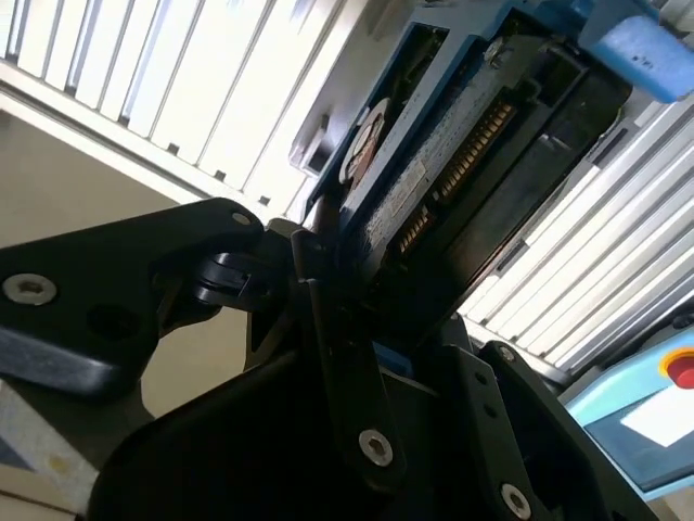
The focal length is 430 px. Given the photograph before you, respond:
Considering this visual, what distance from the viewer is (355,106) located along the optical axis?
309 millimetres

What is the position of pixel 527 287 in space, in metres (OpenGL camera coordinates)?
(0.168, -0.027, -0.393)

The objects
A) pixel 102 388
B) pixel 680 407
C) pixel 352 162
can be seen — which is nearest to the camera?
pixel 102 388

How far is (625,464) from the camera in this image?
46.9 cm

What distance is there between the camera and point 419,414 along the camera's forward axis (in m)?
0.09

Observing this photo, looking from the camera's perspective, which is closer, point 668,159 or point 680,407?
point 668,159

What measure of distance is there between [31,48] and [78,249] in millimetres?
326

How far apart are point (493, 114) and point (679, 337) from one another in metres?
0.40

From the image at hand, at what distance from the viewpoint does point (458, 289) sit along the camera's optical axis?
0.356 ft

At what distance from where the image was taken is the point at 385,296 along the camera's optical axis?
0.377 feet

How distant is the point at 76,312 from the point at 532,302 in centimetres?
40.2

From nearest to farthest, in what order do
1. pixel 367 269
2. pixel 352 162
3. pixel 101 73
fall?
pixel 367 269
pixel 352 162
pixel 101 73

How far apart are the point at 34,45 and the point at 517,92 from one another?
35.6 cm

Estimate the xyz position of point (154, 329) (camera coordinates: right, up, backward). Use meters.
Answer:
(-0.032, -0.012, -0.072)

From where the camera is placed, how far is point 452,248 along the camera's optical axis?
10.7cm

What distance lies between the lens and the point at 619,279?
0.39 metres

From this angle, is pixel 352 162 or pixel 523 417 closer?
pixel 523 417

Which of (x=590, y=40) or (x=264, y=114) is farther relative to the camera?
(x=264, y=114)

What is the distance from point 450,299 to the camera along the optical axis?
0.11 meters

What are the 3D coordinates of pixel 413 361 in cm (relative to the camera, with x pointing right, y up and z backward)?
(1.9, -2.8, -11.7)

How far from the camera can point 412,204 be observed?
11.1 cm

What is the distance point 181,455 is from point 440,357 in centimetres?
6.6

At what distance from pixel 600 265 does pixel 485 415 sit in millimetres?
355
